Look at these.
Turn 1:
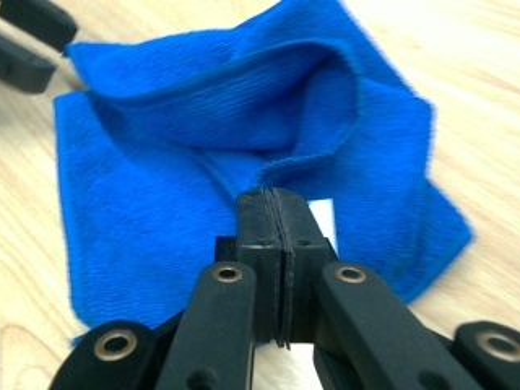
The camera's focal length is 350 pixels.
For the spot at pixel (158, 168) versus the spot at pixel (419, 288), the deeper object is the spot at pixel (158, 168).
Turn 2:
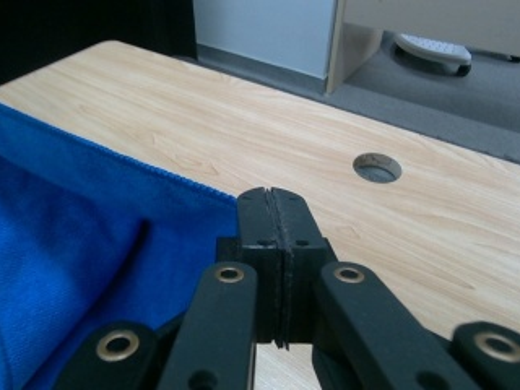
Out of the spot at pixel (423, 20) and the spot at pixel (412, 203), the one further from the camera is the spot at pixel (423, 20).
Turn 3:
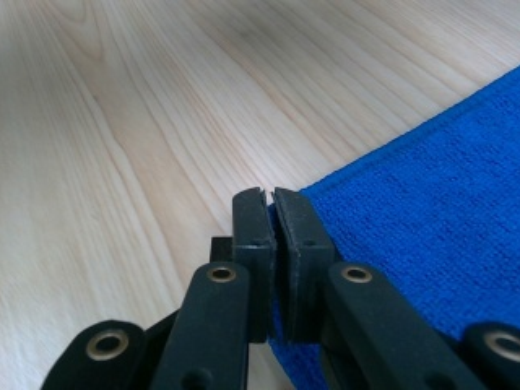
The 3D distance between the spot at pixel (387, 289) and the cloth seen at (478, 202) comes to 2.2 inches.
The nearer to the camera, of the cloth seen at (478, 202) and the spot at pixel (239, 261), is the spot at pixel (239, 261).
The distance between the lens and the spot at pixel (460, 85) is 6.1 inches.
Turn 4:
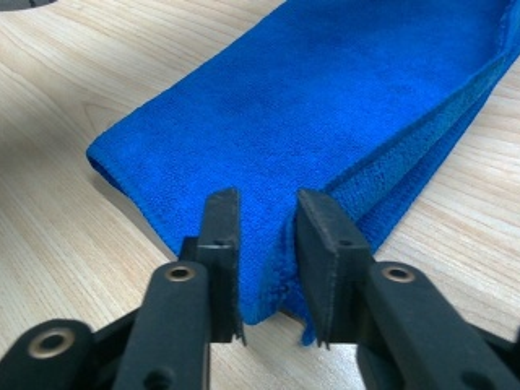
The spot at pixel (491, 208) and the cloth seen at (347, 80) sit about 3.7 inches from each other.
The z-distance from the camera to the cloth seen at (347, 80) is 7.6 inches.
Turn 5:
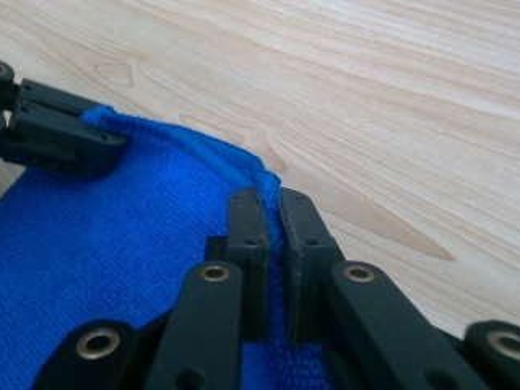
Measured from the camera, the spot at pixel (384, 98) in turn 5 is 6.8 inches away.
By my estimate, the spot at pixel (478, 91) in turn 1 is 8.5 inches from the camera.
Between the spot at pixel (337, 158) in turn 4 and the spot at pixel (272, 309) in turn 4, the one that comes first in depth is the spot at pixel (272, 309) in turn 4.
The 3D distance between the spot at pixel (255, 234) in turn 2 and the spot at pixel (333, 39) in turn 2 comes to 62.5 inches.
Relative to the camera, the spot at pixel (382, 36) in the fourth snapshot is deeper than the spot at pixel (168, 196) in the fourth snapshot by 2.0 inches.
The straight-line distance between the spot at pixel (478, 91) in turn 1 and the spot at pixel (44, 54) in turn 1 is 11.1 inches.
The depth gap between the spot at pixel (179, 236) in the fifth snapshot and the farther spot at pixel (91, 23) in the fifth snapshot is 3.8 inches.
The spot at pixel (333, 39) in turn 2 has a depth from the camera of 58.9 inches.
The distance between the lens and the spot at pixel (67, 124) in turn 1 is 6.8 inches.
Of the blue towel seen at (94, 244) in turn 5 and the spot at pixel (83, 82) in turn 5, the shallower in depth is the blue towel seen at (94, 244) in turn 5.
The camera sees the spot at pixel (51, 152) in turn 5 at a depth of 4.7 inches.
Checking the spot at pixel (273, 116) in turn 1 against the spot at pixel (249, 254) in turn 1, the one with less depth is the spot at pixel (249, 254) in turn 1.
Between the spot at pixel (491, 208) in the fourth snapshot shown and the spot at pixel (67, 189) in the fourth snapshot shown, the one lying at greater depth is the spot at pixel (67, 189) in the fourth snapshot shown.
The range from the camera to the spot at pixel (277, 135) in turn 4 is 6.9 inches.
